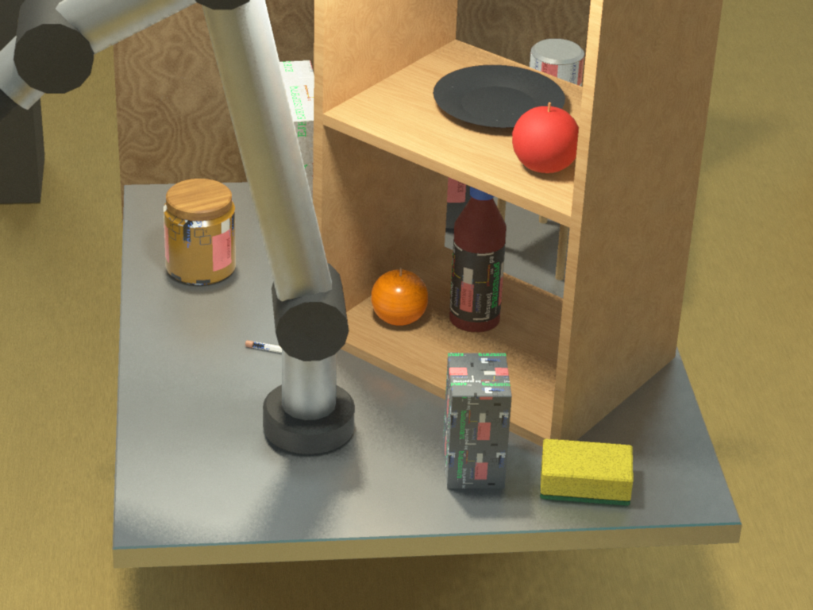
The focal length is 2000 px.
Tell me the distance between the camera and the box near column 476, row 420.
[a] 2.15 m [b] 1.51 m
a
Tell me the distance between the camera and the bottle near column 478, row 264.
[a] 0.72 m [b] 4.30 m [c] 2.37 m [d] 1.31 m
c
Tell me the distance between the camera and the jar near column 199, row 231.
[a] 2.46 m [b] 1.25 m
a
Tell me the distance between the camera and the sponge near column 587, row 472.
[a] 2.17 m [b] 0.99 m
a
